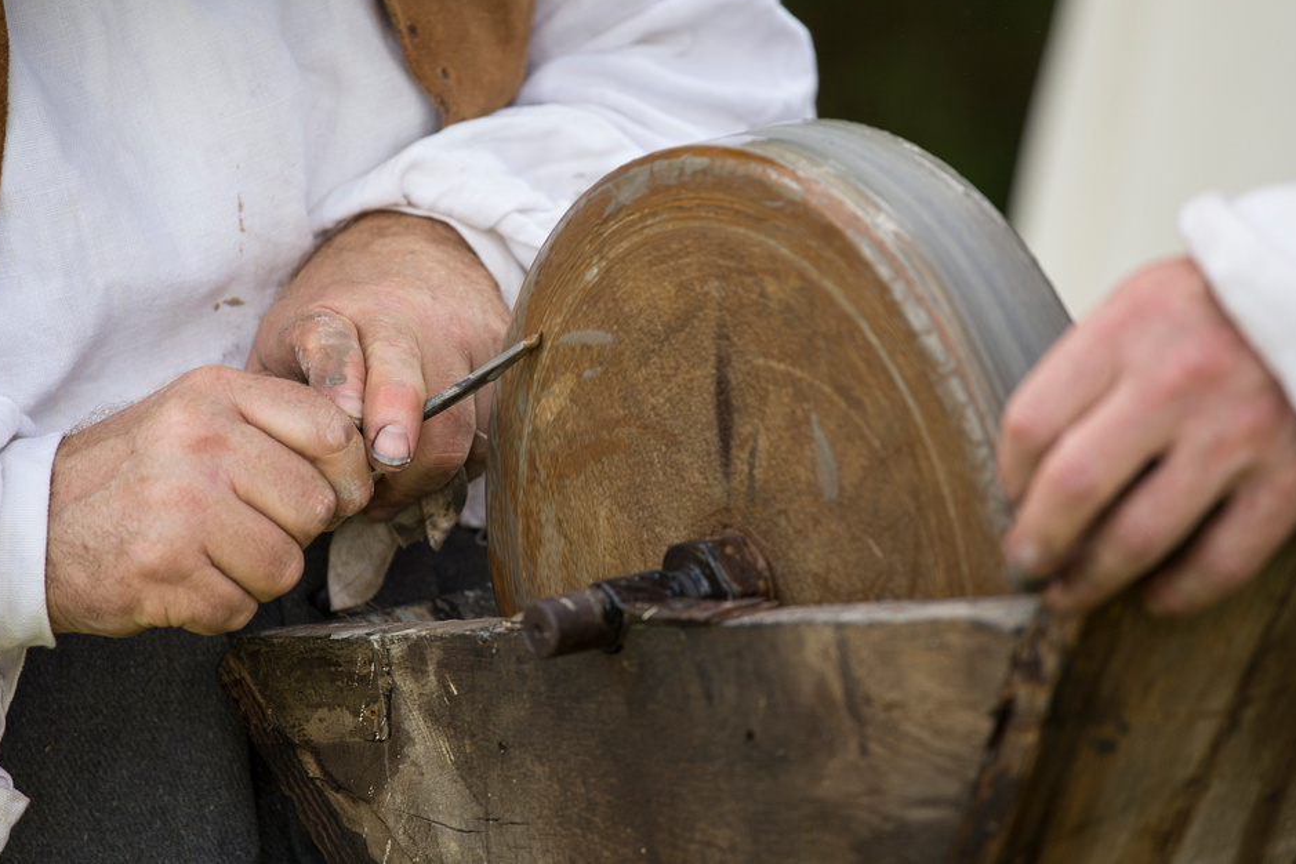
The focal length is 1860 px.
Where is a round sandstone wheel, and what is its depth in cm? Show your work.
Pixel: (769, 371)
Edge pixels: (492, 454), (1052, 290)
Size in pixels = √((1052 - 492)² + (454 - 290)²) = 584 px
Real size ≈ 28.0 cm
Distance from the camera = focal length × real size / size in pixels = 1860 × 28.0 / 584 = 89.2 cm
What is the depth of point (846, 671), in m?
0.784
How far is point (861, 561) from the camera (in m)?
0.862
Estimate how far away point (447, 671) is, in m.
1.018
